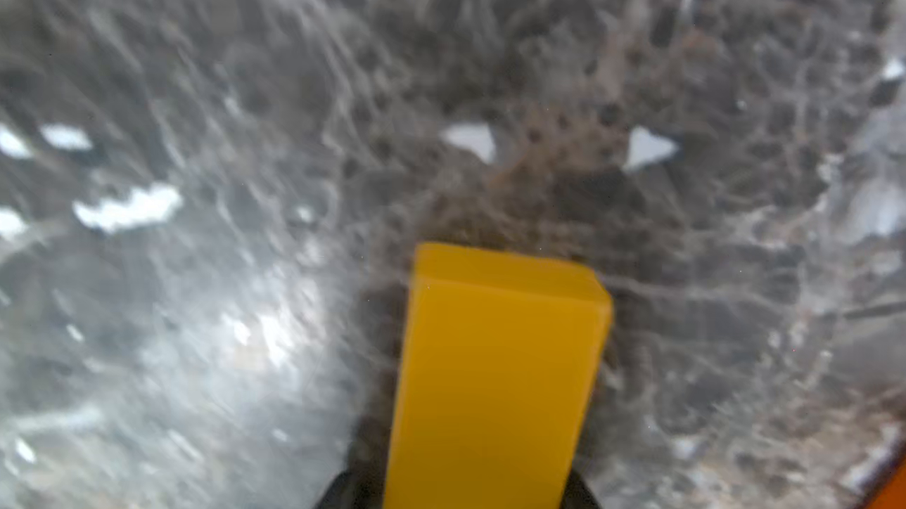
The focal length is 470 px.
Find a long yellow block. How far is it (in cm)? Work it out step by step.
Pixel: (499, 481)
Endpoints: (392, 431), (572, 454)
Size in pixels = √((572 - 392)² + (454 - 431)²) = 181 px
Real size ≈ 2.8 cm
Depth = focal length · real size / size in pixels = 470 · 2.8 / 181 = 7.3 cm
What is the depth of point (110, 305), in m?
0.081
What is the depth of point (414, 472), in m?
0.074
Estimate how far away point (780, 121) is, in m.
0.074
